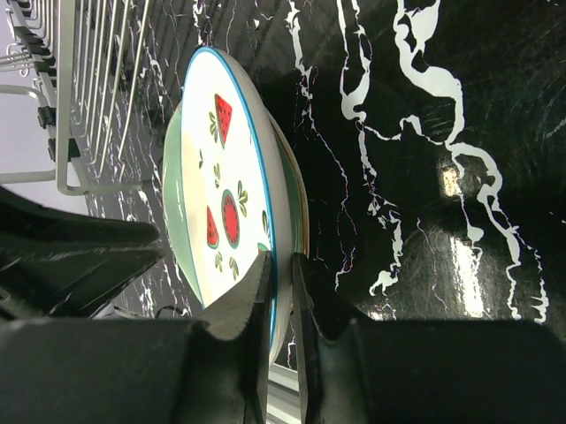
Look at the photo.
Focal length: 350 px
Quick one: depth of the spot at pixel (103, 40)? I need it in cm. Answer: around 45.7 centimeters
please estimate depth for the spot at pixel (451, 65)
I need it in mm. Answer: around 150 millimeters
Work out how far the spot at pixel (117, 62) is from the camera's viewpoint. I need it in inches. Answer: around 17.1 inches
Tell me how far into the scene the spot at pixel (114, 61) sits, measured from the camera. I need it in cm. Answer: around 44.4 centimeters
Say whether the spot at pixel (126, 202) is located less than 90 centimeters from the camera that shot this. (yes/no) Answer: yes
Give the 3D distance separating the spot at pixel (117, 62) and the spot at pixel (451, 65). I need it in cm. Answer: around 42.5 centimeters
